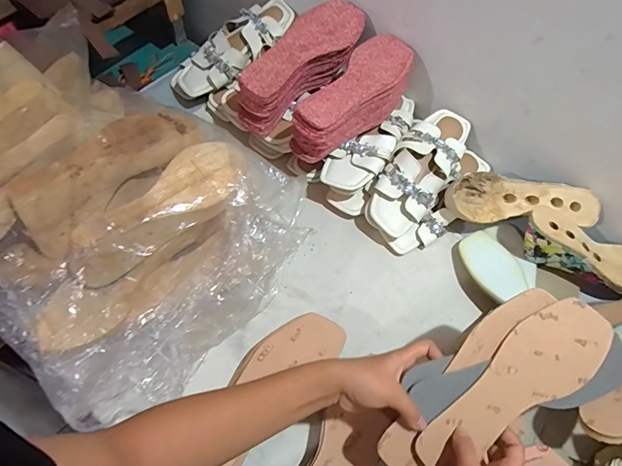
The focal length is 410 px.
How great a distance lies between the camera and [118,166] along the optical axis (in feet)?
1.536

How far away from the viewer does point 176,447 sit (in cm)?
36.0

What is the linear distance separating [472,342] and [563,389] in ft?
0.334

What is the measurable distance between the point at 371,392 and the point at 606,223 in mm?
518

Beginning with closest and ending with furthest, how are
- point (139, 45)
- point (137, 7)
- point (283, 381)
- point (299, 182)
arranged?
point (283, 381), point (299, 182), point (137, 7), point (139, 45)

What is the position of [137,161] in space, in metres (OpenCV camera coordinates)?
(-0.192, -0.080, 0.464)

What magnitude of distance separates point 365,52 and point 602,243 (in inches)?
18.96

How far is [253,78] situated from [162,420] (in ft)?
1.547

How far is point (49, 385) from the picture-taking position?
0.403m

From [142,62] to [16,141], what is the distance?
0.624 m

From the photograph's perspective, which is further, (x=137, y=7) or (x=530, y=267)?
(x=137, y=7)

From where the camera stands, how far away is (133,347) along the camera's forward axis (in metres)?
0.439

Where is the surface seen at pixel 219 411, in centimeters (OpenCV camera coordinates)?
(-8.4, 16.4, 37.8)

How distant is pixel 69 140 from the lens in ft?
1.532

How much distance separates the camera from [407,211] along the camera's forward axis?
632 mm

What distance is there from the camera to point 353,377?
1.267 ft

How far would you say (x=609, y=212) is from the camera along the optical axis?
0.630 metres

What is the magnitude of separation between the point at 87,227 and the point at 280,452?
35.3cm

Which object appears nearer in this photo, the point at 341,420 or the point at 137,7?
the point at 341,420

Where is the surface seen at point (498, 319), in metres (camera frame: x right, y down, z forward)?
(0.197, 0.091, 0.423)

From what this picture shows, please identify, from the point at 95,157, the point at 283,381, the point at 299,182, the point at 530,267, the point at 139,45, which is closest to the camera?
the point at 283,381

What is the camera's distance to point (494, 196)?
64.5 centimetres

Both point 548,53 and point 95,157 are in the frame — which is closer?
point 95,157
